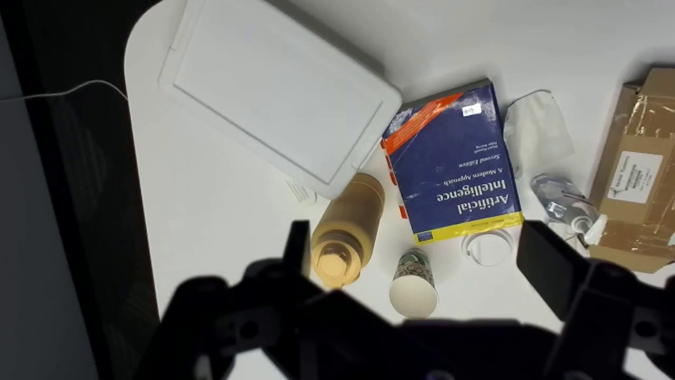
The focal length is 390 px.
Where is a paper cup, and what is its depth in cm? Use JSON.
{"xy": [413, 296], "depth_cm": 65.8}
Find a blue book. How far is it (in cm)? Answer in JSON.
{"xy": [444, 145], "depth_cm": 62.5}
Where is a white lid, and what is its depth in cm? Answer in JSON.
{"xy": [256, 74], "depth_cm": 56.2}
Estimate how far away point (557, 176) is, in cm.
64.5
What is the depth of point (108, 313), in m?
2.157
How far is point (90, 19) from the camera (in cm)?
156.8
